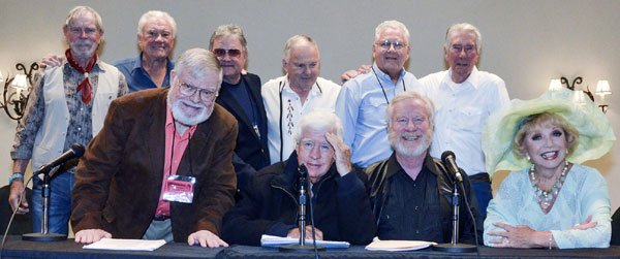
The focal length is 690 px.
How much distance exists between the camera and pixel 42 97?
398 cm

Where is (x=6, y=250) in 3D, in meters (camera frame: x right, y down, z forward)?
(-1.13, 0.45, 2.55)

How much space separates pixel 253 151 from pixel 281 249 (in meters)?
1.52

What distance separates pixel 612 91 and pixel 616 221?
10.0ft

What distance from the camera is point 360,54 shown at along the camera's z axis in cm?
651

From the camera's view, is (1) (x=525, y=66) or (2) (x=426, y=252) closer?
(2) (x=426, y=252)

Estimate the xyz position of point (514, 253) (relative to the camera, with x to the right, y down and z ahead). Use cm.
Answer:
(76, 46, 254)

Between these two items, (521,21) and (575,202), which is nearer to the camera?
(575,202)

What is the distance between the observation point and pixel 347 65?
651 cm

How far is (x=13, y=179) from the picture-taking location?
3.88 meters

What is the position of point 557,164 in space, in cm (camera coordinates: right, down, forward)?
(109, 15, 302)

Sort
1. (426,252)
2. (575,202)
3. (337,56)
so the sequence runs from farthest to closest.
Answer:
1. (337,56)
2. (575,202)
3. (426,252)

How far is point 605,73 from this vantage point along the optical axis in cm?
679

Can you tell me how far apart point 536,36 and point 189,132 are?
4.52 metres

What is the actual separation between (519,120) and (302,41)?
162 centimetres

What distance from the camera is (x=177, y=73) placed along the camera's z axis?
312 cm

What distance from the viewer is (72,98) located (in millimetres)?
3949

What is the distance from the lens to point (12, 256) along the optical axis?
2.54 meters

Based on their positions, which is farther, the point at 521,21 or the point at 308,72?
the point at 521,21

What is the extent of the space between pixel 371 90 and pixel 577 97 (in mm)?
1417

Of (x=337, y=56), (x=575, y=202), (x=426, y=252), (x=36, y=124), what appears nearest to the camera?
(x=426, y=252)

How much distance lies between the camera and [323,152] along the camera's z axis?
330 cm

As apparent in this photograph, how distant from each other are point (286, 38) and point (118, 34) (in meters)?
1.62
